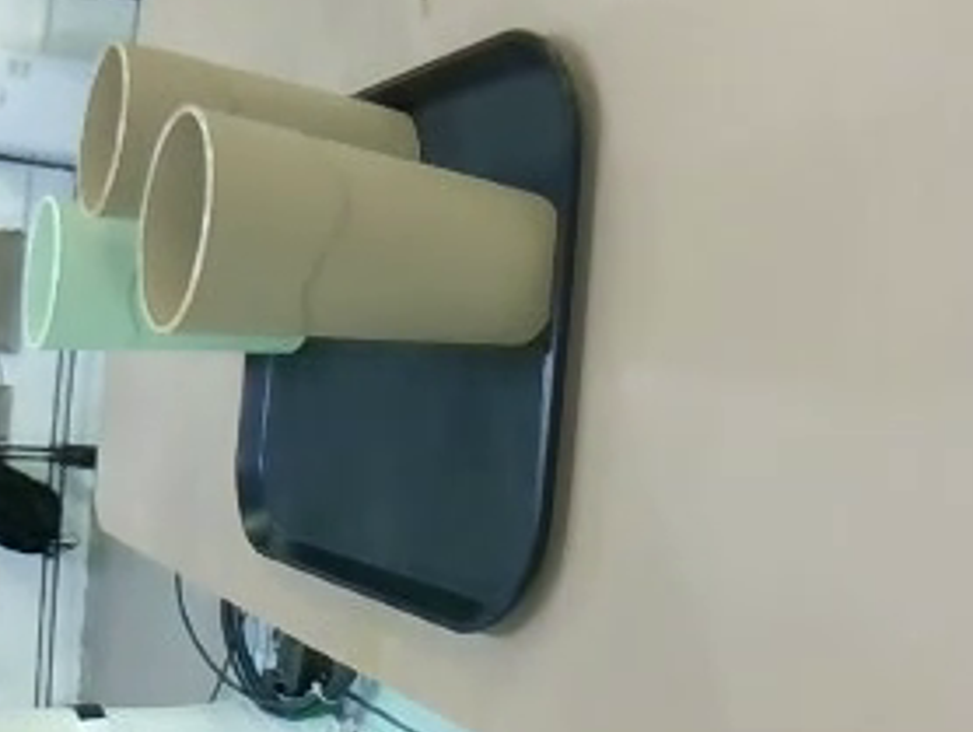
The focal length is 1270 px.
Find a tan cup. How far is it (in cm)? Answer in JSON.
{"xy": [295, 236], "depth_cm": 44.8}
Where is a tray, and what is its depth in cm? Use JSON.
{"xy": [393, 464], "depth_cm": 63.8}
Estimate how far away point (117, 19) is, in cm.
429.0
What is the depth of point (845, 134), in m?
0.372
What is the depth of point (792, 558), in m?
0.390
